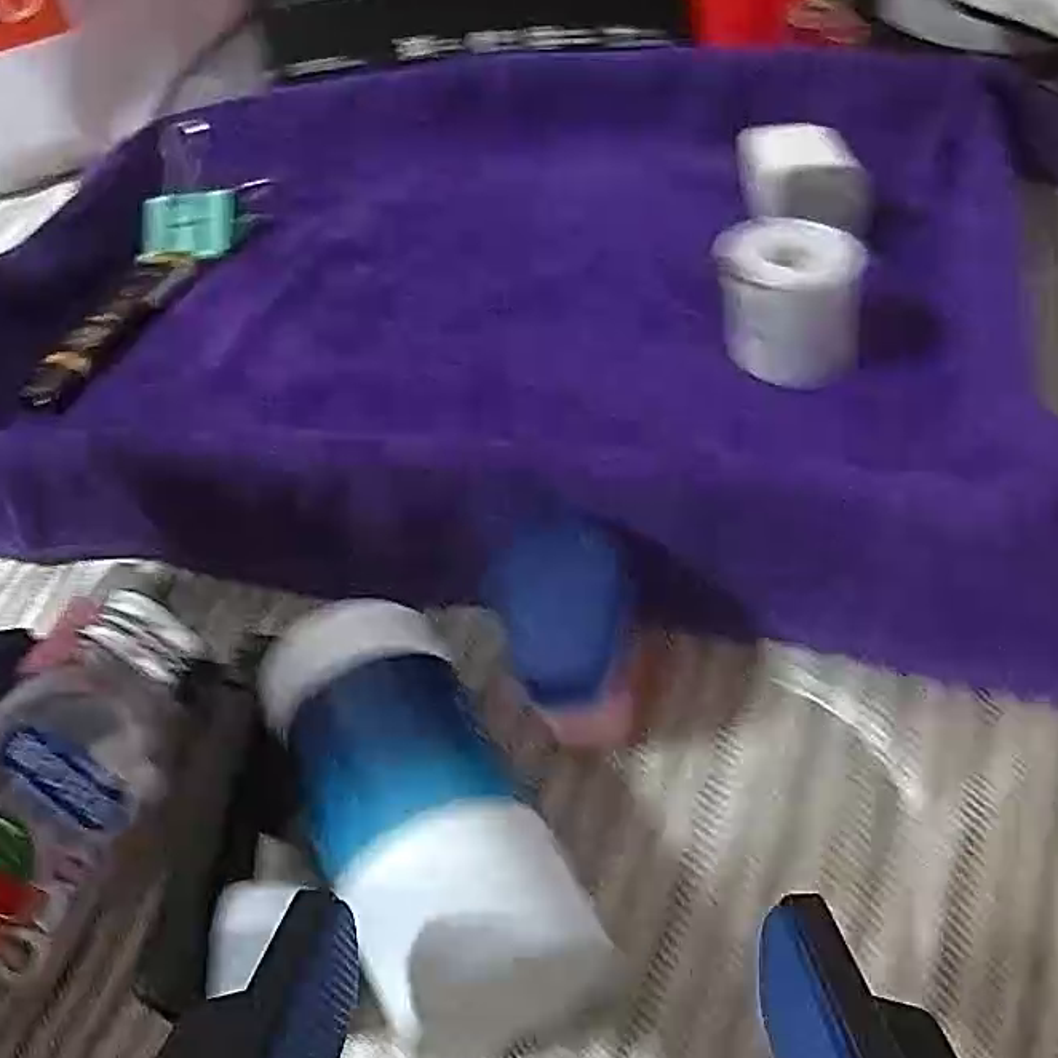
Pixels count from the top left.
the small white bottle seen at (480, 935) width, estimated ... 0.03 m
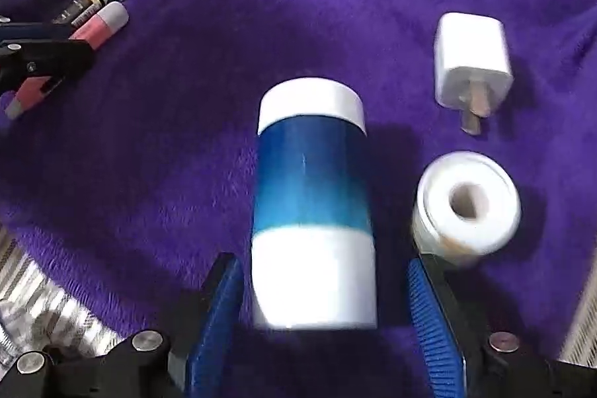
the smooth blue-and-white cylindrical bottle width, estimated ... 0.03 m
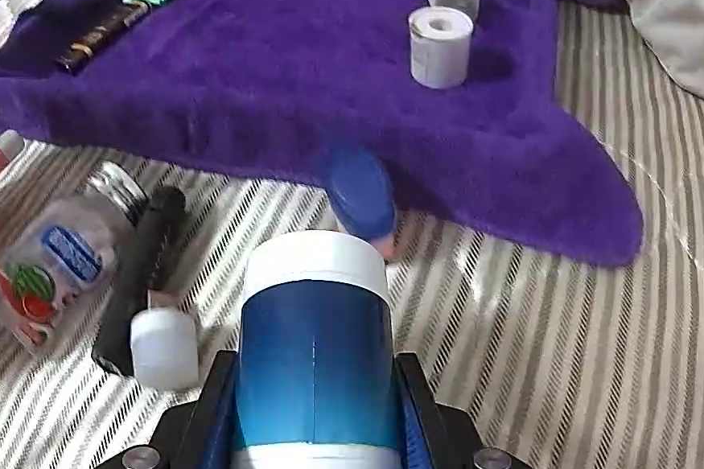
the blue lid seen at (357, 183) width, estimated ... 0.02 m
